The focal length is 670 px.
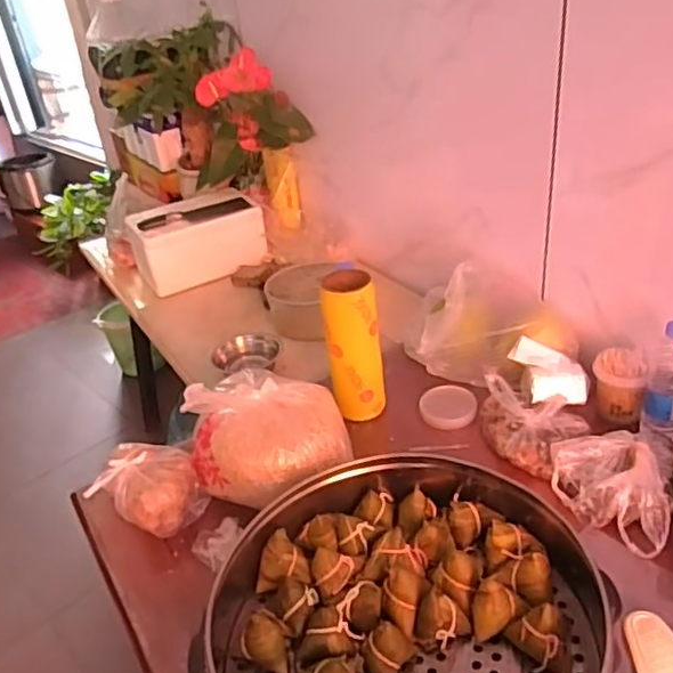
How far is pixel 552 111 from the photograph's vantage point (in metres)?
1.13

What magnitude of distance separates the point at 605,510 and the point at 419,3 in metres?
0.98

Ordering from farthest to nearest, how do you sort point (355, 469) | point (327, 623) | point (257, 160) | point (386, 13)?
point (257, 160) > point (386, 13) > point (355, 469) > point (327, 623)

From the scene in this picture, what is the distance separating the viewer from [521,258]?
4.365 feet

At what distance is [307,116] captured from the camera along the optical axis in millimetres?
1842

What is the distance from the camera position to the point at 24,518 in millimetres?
2286

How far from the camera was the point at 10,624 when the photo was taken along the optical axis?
6.300 feet

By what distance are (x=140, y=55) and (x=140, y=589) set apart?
150.9 cm

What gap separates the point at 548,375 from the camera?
1.15 m

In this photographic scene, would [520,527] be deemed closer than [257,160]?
Yes

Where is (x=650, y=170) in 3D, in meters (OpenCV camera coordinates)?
(0.511, -0.270, 1.081)

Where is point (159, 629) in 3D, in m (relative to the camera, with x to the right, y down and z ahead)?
(-0.238, 0.393, 0.903)

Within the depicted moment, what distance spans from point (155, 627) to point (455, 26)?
1.12 meters

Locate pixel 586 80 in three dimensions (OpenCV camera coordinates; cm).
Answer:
(40.6, -41.5, 108.3)

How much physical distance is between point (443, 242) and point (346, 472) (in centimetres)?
71.5

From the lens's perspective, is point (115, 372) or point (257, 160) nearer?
point (257, 160)

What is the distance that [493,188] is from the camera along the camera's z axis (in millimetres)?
1339

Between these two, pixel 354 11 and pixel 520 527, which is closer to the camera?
pixel 520 527

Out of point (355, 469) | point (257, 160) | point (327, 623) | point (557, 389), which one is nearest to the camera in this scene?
point (327, 623)

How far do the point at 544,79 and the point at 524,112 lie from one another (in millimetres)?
75

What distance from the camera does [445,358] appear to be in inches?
50.34

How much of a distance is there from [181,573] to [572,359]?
0.76 metres

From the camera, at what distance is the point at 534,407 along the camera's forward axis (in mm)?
1120
